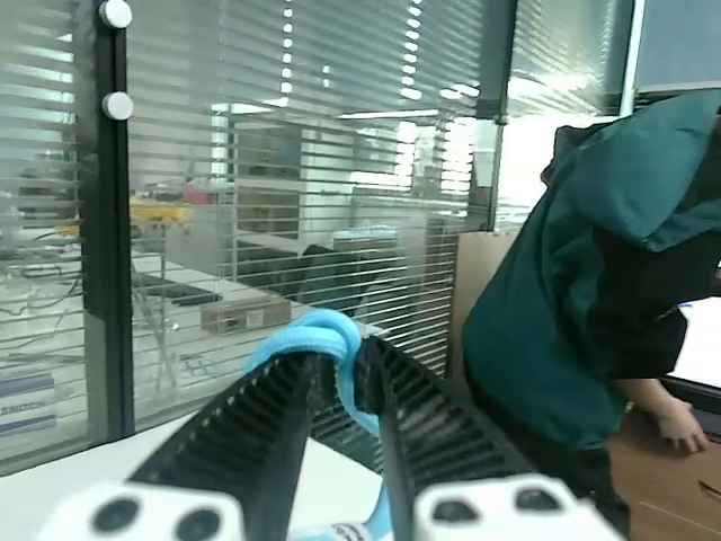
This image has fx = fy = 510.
- So how far away from us is the spot at pixel column 459, row 405 in this picture? Roughly is fine. Write numbers in words.
- ten centimetres
- Please estimate how far the spot at pixel column 350, row 55 lies from the spot at pixel column 238, row 449. Roughly is fine. Write numbers in words.
- eighty-three centimetres
- is the spot at pixel column 454, row 326 more distant from the lens than the spot at pixel column 329, row 422
Yes or no?
- yes
- Estimate the distance from the camera to the spot at pixel column 238, row 449. Roughly is fine. Write numbers in words.
- nine centimetres
- If you measured straight from the spot at pixel column 260, row 159 to the spot at pixel column 454, row 326 with a ruler, what would you get? Roughly is fine. Write numbers in words.
- fifty-five centimetres
- distance the spot at pixel column 329, row 422 and the spot at pixel column 118, row 165
Roughly is fine. Write numbers in words.
- fifty-five centimetres
- In this picture, how far from the camera is the spot at pixel column 118, row 165? Roughly is fine. Write numbers in words.
- sixty centimetres
